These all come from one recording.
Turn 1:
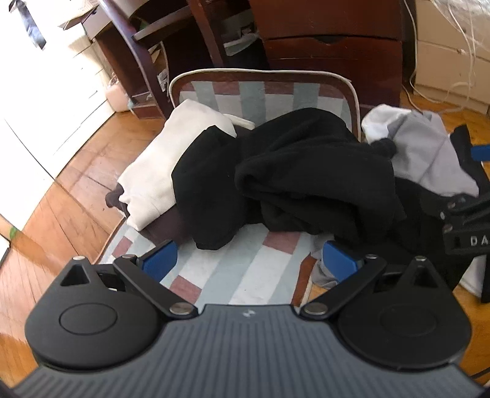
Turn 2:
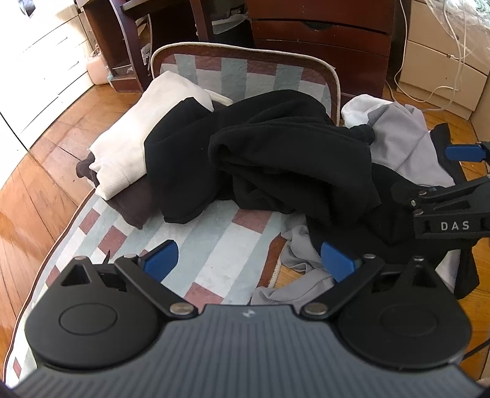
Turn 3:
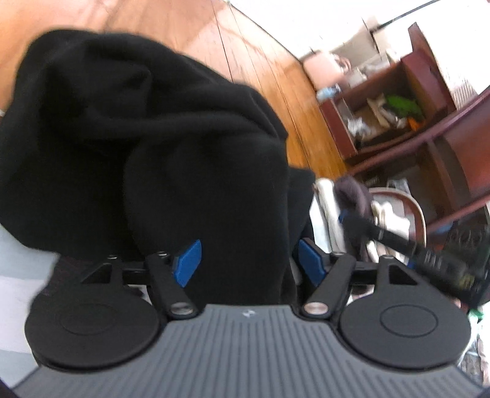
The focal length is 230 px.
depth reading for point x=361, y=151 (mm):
1101
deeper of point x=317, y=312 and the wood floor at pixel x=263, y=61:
wood floor at pixel x=263, y=61
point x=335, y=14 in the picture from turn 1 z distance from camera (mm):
366
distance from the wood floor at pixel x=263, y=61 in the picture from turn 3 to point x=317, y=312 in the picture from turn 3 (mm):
955
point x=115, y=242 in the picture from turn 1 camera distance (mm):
631
